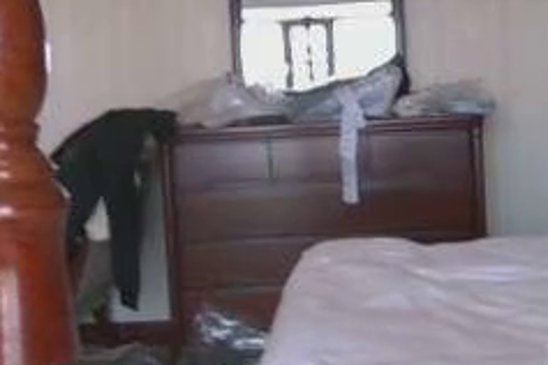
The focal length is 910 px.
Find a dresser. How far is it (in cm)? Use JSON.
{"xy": [250, 199], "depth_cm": 330.6}
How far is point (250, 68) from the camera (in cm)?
371.2
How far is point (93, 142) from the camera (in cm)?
300.6
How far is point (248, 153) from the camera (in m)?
3.303
